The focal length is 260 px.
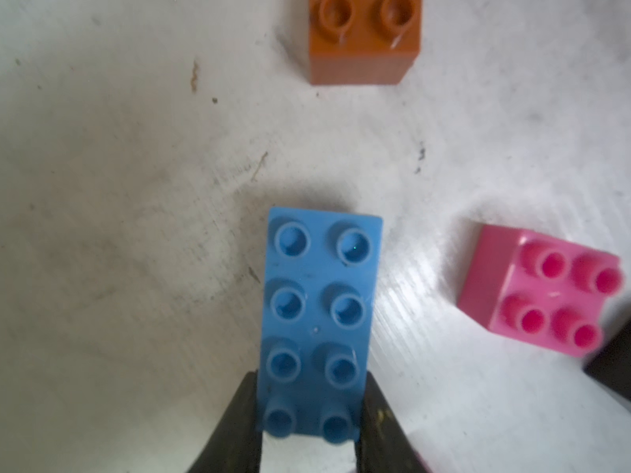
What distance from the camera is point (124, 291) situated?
0.335 feet

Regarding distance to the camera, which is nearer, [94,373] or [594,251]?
[594,251]

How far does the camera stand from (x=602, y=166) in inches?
3.80

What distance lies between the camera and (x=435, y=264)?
0.331 ft

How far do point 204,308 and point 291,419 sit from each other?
5.0 centimetres

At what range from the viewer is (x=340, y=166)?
0.096m

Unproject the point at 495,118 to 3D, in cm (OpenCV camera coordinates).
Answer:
(6.3, -3.9, 9.5)

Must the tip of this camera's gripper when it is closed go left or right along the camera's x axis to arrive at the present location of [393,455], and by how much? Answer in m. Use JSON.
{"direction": "right", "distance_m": 0.020}

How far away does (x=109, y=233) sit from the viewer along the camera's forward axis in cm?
9.9

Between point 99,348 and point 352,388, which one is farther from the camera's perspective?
point 99,348

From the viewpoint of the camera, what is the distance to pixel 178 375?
4.17 inches

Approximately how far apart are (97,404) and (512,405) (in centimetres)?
17.0

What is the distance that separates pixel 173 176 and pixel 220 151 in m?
0.020

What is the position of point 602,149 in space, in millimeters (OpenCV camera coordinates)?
(101, -29, 96)

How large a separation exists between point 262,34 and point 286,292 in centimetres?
8.3

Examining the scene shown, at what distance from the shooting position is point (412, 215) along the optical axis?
9.9 cm

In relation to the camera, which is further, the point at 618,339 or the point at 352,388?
the point at 618,339

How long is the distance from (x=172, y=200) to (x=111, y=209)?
0.024 meters

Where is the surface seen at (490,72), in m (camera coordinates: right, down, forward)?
(0.060, -0.053, 0.093)

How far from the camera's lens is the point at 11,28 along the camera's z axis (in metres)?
0.091

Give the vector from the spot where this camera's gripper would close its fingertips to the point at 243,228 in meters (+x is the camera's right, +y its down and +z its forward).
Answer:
(-0.025, -0.053, 0.004)

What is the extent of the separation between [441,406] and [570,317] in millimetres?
55

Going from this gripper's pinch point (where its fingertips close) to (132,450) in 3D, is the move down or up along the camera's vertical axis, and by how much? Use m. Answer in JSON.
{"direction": "down", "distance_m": 0.035}

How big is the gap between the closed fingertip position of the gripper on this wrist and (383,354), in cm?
3.2

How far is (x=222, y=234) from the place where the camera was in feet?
0.326
